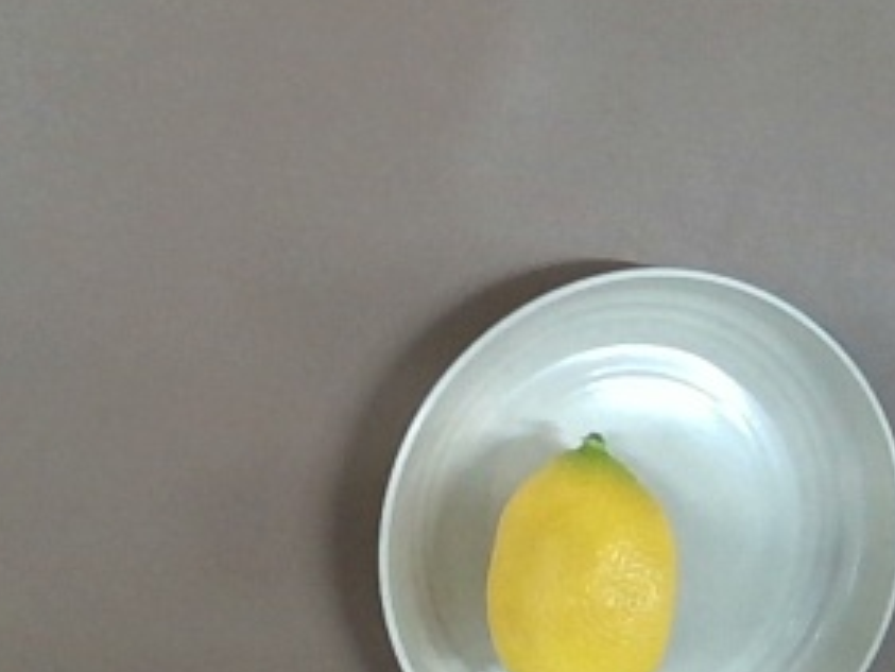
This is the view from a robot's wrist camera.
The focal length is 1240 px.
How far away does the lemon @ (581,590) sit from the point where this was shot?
39.3 centimeters
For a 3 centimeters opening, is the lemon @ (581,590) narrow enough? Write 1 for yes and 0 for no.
0
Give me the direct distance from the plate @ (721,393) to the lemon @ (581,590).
10.3 centimeters
